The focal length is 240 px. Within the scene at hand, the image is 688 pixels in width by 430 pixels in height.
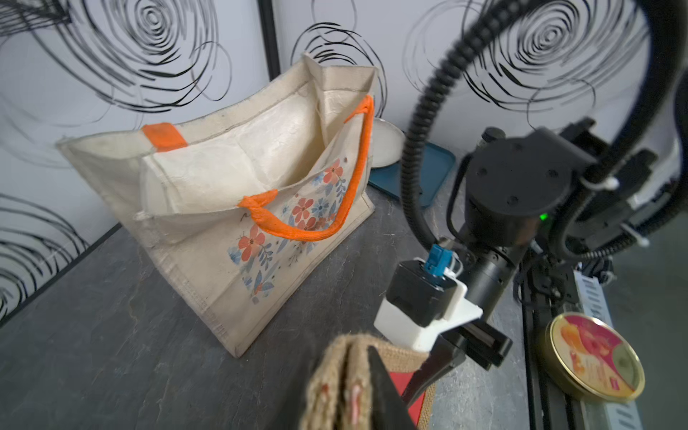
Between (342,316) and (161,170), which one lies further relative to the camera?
(342,316)

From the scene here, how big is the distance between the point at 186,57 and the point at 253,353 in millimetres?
569

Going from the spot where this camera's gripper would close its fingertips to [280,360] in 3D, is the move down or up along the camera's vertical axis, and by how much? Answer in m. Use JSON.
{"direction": "down", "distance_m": 0.134}

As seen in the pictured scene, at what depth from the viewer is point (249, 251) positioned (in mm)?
293

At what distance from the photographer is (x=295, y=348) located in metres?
0.34

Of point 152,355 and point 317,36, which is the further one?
point 317,36

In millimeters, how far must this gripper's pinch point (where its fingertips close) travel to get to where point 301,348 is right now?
281

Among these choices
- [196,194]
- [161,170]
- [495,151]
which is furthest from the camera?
[196,194]

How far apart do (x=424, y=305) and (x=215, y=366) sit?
319mm

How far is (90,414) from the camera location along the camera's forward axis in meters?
0.29

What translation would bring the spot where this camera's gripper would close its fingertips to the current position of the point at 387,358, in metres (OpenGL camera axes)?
(0.021, -0.008, -0.012)

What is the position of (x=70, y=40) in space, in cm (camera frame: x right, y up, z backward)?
(-40.0, 24.5, -35.4)

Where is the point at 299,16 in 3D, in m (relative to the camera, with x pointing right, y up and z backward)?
(-0.114, 0.510, -0.649)

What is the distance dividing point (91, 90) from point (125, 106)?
0.164ft

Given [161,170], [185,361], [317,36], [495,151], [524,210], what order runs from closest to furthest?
[524,210] < [495,151] < [161,170] < [185,361] < [317,36]

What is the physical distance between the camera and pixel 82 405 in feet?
0.95

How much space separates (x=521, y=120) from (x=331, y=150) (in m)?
0.58

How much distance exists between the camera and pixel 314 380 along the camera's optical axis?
0.223 feet

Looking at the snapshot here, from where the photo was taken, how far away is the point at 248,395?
1.002 feet

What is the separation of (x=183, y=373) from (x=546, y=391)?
0.49 meters

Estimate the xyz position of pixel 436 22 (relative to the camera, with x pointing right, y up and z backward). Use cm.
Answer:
(21.5, 41.6, -54.5)

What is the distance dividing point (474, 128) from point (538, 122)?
0.14 meters

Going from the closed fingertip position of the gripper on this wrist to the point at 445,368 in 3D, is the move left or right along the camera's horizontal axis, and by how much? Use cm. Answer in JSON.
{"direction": "right", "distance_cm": 8.4}

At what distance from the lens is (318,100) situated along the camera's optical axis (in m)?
0.38

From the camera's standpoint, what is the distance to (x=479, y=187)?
164 millimetres

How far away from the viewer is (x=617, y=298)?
0.41 m

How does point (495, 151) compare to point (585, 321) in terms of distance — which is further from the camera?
point (585, 321)
